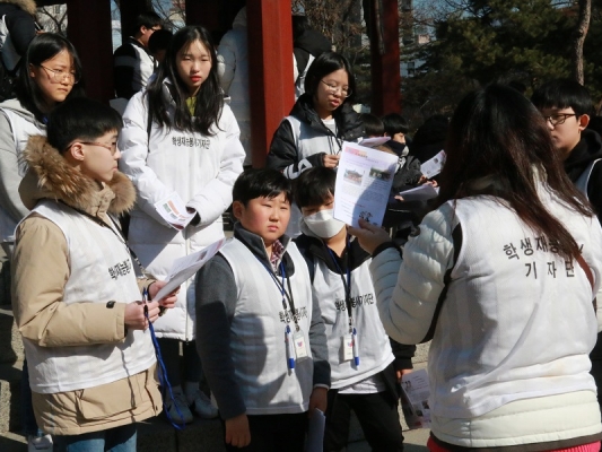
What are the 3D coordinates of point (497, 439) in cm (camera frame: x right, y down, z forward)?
(52, 56, 242)

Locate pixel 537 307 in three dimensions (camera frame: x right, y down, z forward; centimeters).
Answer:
(62, 22, 244)

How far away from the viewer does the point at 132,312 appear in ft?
10.0

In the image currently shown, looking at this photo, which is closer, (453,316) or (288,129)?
(453,316)

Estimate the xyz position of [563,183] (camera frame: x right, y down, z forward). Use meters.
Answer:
(0.72, -0.12, 2.55)

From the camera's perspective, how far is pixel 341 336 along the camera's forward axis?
13.4 ft

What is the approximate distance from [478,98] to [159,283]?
1.42 metres

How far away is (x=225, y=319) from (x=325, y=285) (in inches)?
27.1

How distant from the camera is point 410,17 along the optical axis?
107 ft

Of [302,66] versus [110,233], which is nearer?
[110,233]

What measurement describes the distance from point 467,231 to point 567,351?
434 millimetres

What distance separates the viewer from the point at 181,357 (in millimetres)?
4930

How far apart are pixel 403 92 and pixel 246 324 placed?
108ft

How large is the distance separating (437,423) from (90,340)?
1196 mm

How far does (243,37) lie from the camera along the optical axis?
21.7 ft

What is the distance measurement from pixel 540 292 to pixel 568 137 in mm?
1715

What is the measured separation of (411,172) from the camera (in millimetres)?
5720

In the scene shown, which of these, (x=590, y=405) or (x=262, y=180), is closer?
(x=590, y=405)

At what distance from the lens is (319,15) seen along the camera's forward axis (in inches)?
989

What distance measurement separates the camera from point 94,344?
3.10 m

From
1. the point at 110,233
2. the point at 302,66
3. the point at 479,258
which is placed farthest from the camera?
the point at 302,66

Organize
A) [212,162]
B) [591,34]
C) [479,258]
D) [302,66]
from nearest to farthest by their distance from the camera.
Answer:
[479,258], [212,162], [302,66], [591,34]

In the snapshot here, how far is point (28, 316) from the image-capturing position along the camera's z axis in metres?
3.01
